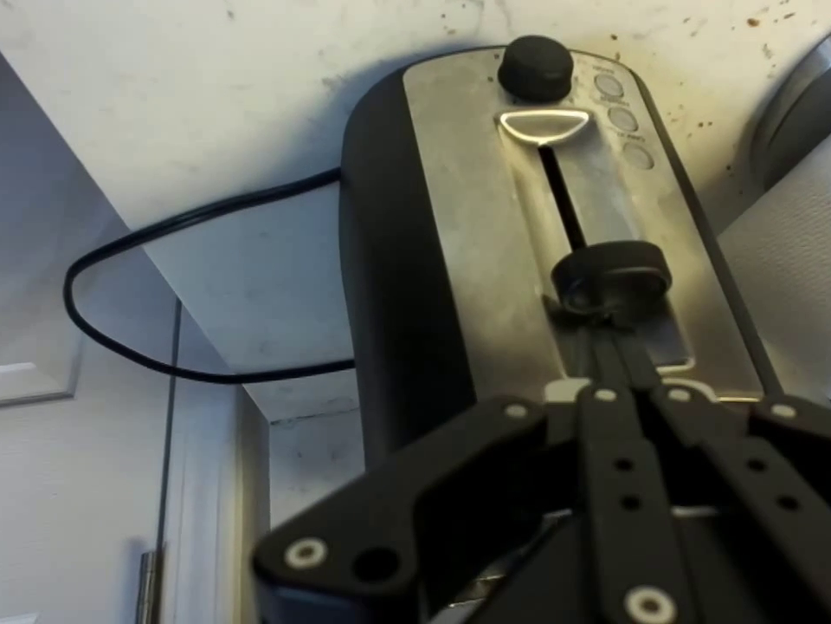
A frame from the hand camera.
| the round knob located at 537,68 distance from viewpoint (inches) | 9.3 |
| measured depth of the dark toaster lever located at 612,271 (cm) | 18.5 |
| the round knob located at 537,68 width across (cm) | 2.8 |
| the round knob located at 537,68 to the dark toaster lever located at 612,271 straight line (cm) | 9.6 |
